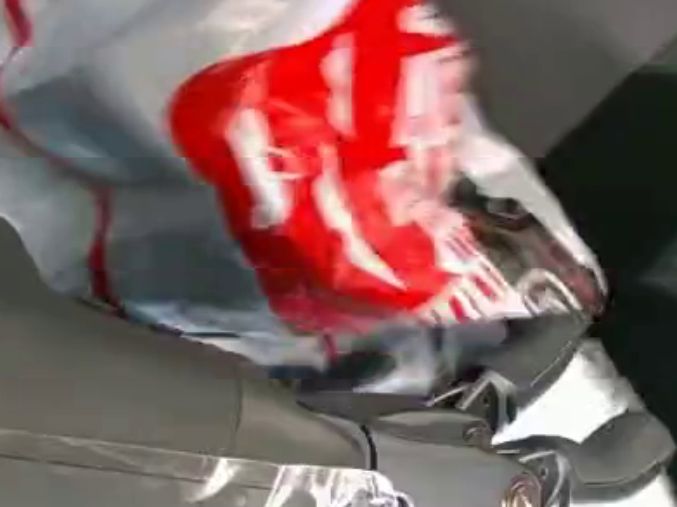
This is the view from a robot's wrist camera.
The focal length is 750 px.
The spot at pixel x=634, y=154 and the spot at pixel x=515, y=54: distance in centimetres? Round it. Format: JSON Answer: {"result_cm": 7}
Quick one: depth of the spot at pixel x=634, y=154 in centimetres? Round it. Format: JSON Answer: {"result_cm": 29}
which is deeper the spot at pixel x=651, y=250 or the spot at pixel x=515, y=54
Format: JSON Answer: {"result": "spot at pixel x=515, y=54"}
